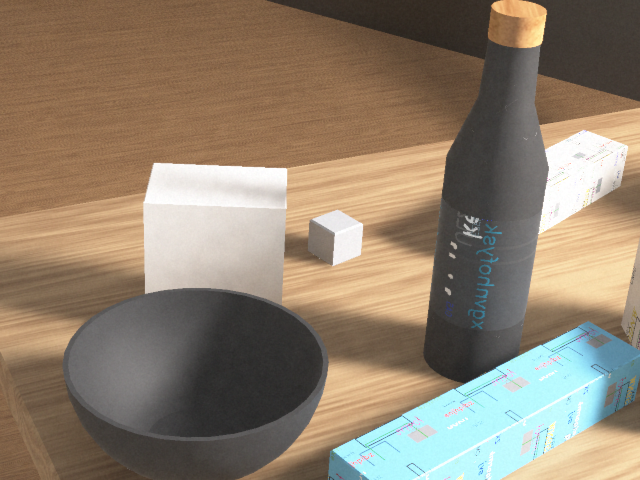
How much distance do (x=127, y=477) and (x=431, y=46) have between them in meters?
3.317

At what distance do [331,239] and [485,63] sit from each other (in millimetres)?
221

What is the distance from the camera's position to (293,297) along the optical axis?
0.815m

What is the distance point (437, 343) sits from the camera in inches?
29.08

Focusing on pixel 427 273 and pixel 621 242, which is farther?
pixel 621 242

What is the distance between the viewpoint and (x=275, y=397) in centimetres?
68.9

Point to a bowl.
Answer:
[195,382]

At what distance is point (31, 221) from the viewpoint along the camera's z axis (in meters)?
0.887

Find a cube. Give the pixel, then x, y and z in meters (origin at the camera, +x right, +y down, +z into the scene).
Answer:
(335,237), at (0.011, -0.002, 0.841)

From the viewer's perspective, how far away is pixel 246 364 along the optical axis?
2.314 feet

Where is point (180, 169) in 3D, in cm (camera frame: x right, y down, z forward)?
(-8.9, -4.5, 76.1)

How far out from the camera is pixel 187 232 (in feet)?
2.399

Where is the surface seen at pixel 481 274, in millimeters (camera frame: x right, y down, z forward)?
(95, 20, 700)

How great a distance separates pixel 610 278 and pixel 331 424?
0.897 ft

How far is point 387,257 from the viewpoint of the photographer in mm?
870

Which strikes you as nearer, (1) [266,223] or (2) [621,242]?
(1) [266,223]

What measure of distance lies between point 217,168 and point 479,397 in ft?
0.747

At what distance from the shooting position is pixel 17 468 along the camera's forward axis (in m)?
1.967

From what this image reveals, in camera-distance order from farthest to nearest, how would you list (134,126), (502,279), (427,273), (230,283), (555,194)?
(134,126)
(555,194)
(427,273)
(230,283)
(502,279)
